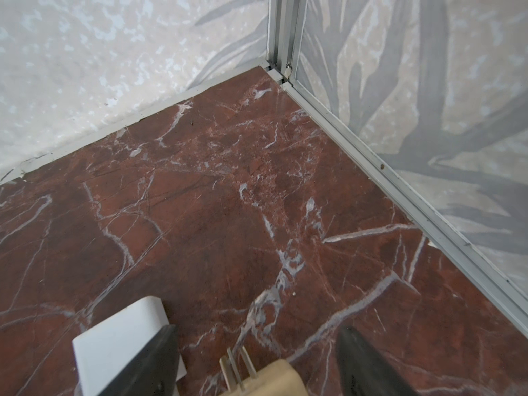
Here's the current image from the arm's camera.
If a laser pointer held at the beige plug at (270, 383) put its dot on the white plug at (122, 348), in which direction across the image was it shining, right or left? left
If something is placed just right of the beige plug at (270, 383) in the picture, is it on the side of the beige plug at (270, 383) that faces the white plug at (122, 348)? no
